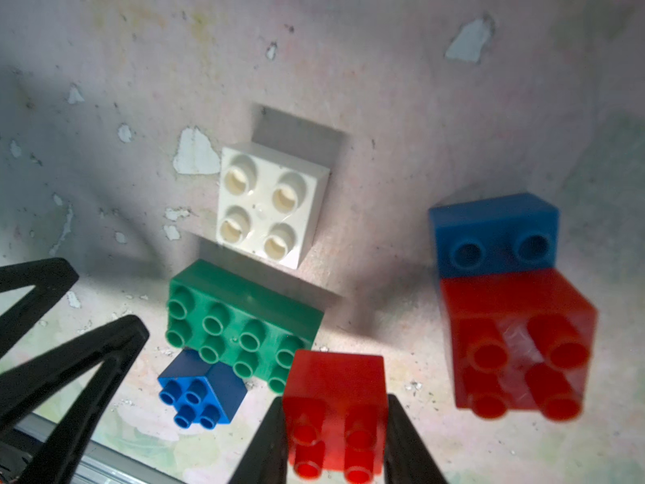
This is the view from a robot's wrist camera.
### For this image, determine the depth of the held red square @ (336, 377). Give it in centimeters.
Approx. 9.0 centimeters

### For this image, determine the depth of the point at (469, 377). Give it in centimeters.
Approx. 7.3 centimeters

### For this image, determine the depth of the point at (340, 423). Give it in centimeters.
Approx. 8.4 centimeters

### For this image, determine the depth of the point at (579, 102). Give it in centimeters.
Approx. 7.8 centimeters

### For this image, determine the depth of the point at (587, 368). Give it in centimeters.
Approx. 6.5 centimeters

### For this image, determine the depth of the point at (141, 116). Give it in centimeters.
Approx. 11.1 centimeters

